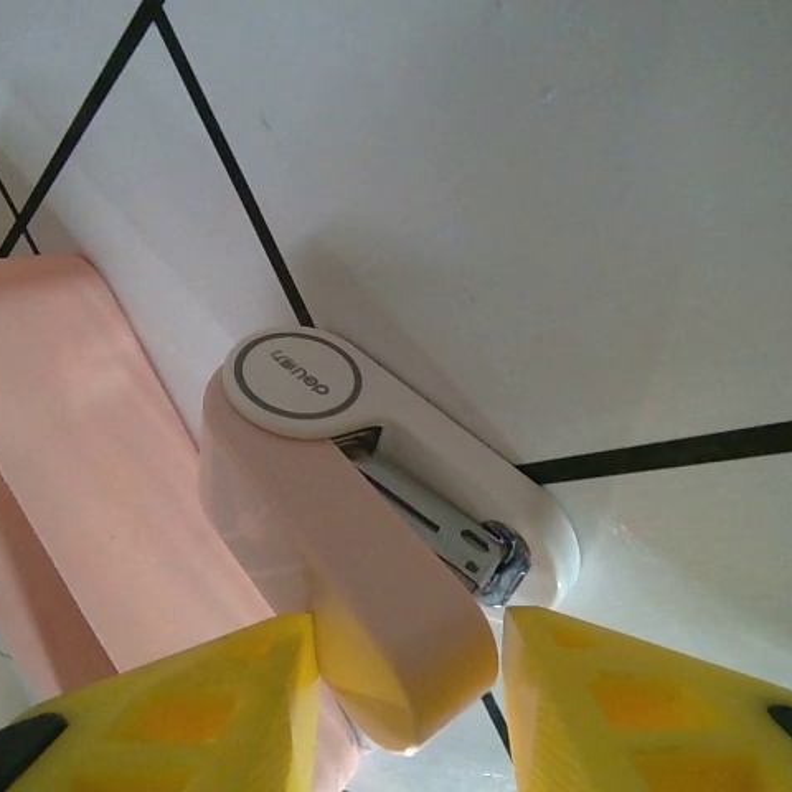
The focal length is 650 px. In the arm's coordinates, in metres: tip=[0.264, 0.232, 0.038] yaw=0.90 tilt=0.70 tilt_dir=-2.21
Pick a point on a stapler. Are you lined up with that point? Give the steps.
Stapler: at (314, 545)
Where the gripper would land if lowered vertically: (411, 643)
Error right in the picture ≈ -0.012 m
Error up in the picture ≈ 0.016 m
Picture right, in the arm's axes = (cos(yaw), sin(yaw)) = (cos(0.90), sin(0.90)) = (0.622, 0.783)
Picture up, in the arm's axes = (-sin(yaw), cos(yaw)) = (-0.783, 0.622)
Move = error right × picture right + error up × picture up = -0.012 × (0.622, 0.783) + 0.016 × (-0.783, 0.622) = (-0.020, 0.001) m
Goal = tip + move = (0.264, 0.232) + (-0.020, 0.001) = (0.244, 0.233) m
Length of the move = √((-0.020)² + 0.001²) = 0.02002 m
Lined up (within 0.02 m)? 0.02002 ≥ 0.02, so no
